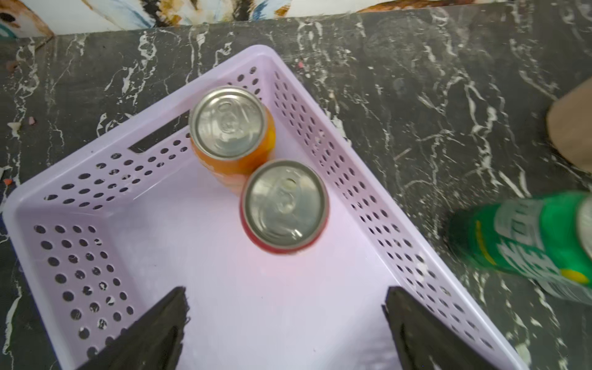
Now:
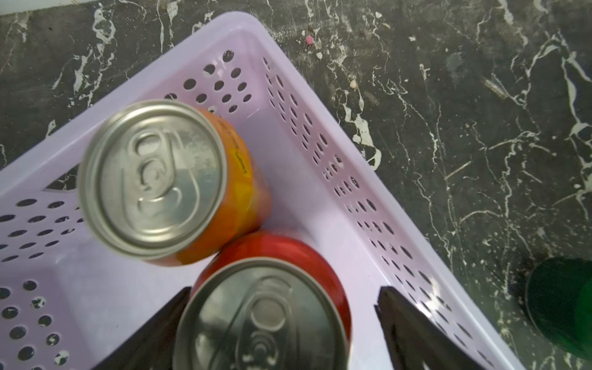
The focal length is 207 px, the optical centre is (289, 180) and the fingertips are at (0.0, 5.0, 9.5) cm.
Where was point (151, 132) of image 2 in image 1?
[227, 101]
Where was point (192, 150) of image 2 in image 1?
[248, 112]
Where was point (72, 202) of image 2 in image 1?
[137, 162]
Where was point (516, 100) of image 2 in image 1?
[438, 109]
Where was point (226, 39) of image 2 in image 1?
[253, 60]
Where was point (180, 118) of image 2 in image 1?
[242, 97]
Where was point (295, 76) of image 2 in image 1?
[295, 83]
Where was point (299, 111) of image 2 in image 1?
[297, 105]
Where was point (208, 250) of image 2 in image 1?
[252, 168]
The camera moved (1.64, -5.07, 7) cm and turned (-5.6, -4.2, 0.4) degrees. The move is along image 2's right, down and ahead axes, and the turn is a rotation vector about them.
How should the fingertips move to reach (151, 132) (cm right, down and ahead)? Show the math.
Same point in image 1: (227, 101)
Lens distortion: small
Corrected for the turn = (227, 101) rotated by (5.6, 4.2, -0.4) degrees = (240, 79)
Shift in x = 240 - 151 = 89 px
Pixels from centre = 240 - 289 = -49 px
Depth = (focal length * move right - pixels from centre * move ahead) / shift = (207 * 1.64 - (-49) * 7) / 89 = (339.48 - (-343)) / 89 = 682.48 / 89 = 7.7 cm
Right of the camera = (x - centre x) * depth / focal length = (151 - 289) * 7.7 / 207 = -5.1 cm
Down from the camera = (y - centre y) * depth / focal length = (132 - 180) * 7.7 / 207 = -1.8 cm
Offset = (right, down, depth) - fingertips = (-5.1, -1.8, 7.7) - (0.0, 5.0, 9.5) = (-5.1, -6.8, -1.8) cm
Is that point where the fingertips would close? no
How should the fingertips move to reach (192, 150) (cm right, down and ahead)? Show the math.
Same point in image 1: (248, 112)
Lens distortion: small
Corrected for the turn = (248, 112) rotated by (5.6, 4.2, -0.4) degrees = (262, 90)
Shift in x = 262 - 192 = 70 px
Pixels from centre = 262 - 289 = -27 px
Depth = (focal length * move right - pixels from centre * move ahead) / shift = (207 * 1.64 - (-27) * 7) / 70 = (339.48 - (-189)) / 70 = 528.48 / 70 = 7.5 cm
Right of the camera = (x - centre x) * depth / focal length = (192 - 289) * 7.5 / 207 = -3.5 cm
Down from the camera = (y - centre y) * depth / focal length = (150 - 180) * 7.5 / 207 = -1.1 cm
Offset = (right, down, depth) - fingertips = (-3.5, -1.1, 7.5) - (0.0, 5.0, 9.5) = (-3.5, -6.1, -2.0) cm
Is that point where the fingertips would close? no
